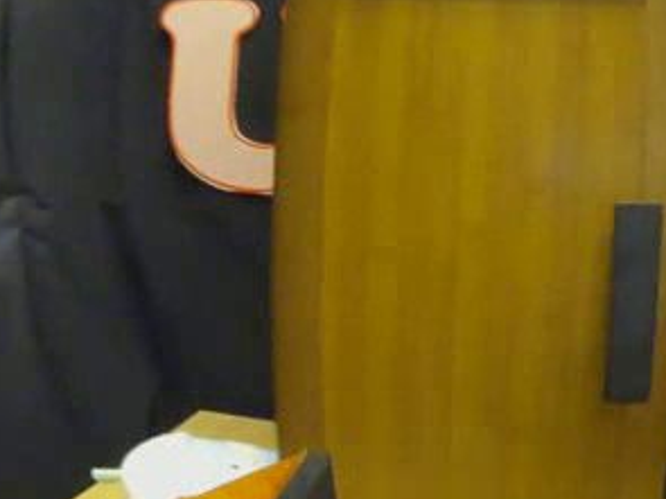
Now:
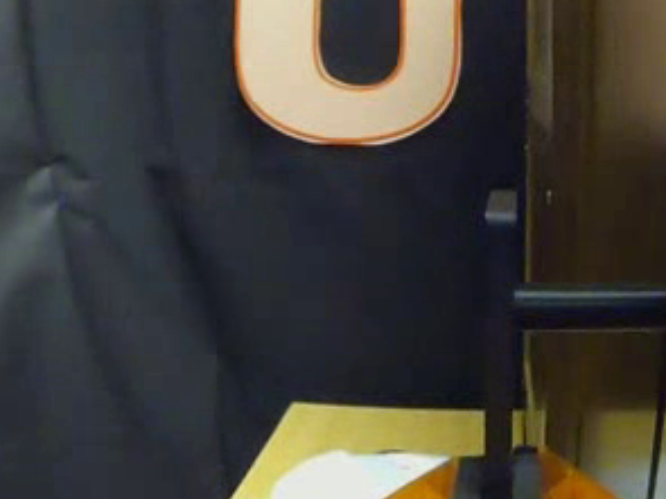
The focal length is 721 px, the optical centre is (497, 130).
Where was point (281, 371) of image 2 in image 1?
[205, 387]
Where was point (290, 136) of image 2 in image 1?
[207, 184]
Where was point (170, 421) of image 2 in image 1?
[103, 419]
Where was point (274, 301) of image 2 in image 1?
[193, 323]
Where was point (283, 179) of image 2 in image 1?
[205, 220]
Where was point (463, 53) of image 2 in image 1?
hidden
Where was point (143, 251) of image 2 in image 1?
[88, 272]
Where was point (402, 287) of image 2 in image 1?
hidden
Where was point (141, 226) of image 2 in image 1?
[88, 251]
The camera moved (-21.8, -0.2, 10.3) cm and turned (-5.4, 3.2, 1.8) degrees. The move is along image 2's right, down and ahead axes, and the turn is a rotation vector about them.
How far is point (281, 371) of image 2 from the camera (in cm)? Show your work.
In image 1: (205, 387)
Lens distortion: too large to triangulate
Estimated depth ≈ 91.1 cm
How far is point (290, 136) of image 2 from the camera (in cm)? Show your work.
In image 1: (207, 184)
Lens distortion: too large to triangulate
Estimated depth ≈ 87.9 cm
